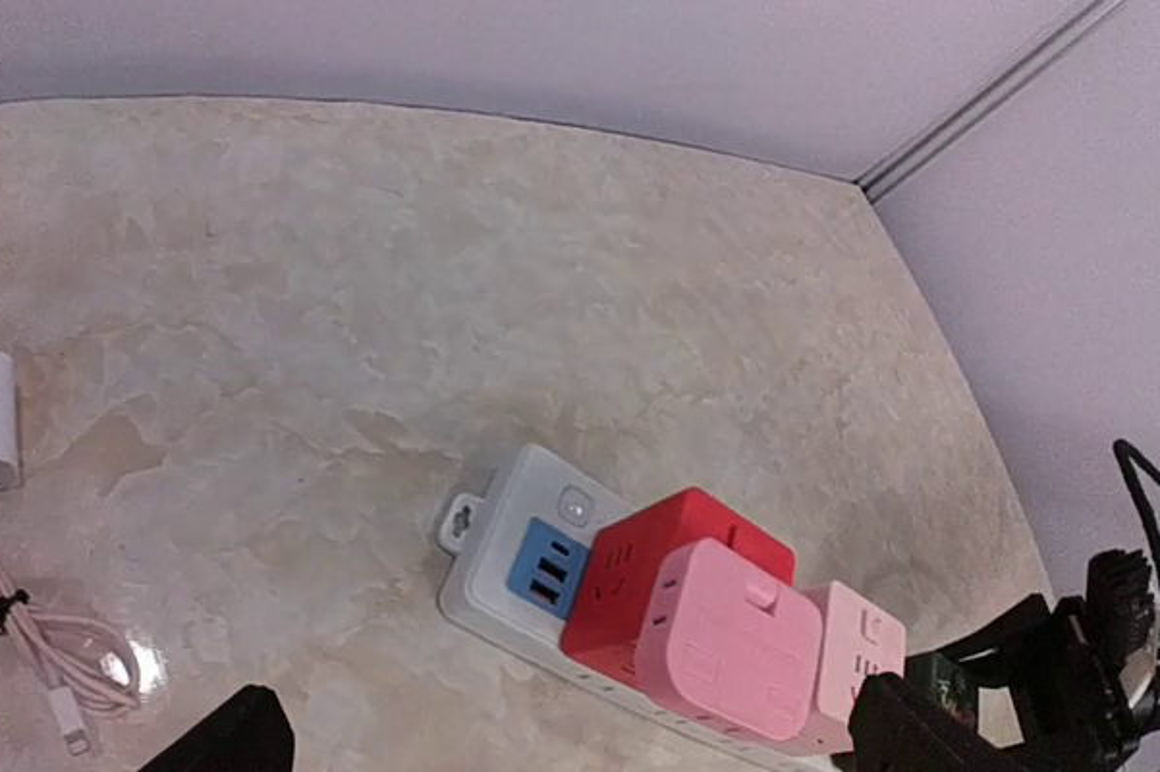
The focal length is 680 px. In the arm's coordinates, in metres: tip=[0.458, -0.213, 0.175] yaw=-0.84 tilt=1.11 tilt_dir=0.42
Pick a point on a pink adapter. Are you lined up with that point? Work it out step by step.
Pink adapter: pixel (726, 651)
Where the gripper would land if it went straight down: (328, 742)
Error right in the picture ≈ 0.099 m
Error up in the picture ≈ 0.028 m
Picture right, in the arm's axes = (cos(yaw), sin(yaw)) = (cos(-0.84), sin(-0.84)) = (0.667, -0.745)
Picture up, in the arm's axes = (-sin(yaw), cos(yaw)) = (0.745, 0.667)
Move = error right * picture right + error up * picture up = 0.099 * (0.667, -0.745) + 0.028 * (0.745, 0.667) = (0.087, -0.055) m
Goal = tip + move = (0.458, -0.213) + (0.087, -0.055) = (0.545, -0.268) m
Length of the move = sqrt(0.087^2 + (-0.055)^2) = 0.103 m
Lined up (within 0.02 m)? 0.103 >= 0.02, so no
